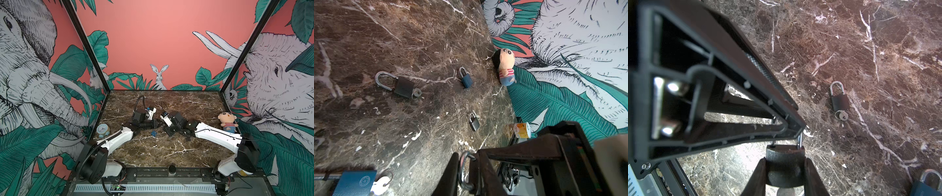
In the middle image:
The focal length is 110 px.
**Question:** Give me the range from the camera to the pale key at pixel (381, 184). Give it in centimeters. Digits only.
**Answer:** 15.4

**Question:** Can you tell how far the small blue lock at pixel (466, 79) is from the camera? Give it in centimeters. Digits only.
**Answer:** 34.1

**Question:** What depth does the camera see the can at pixel (522, 129) at? Give it in centimeters. Digits only.
**Answer:** 56.2

**Question:** Work out which of the small black lock at pixel (473, 123) and the shackle at pixel (461, 169) is closer to the camera.
**Answer:** shackle

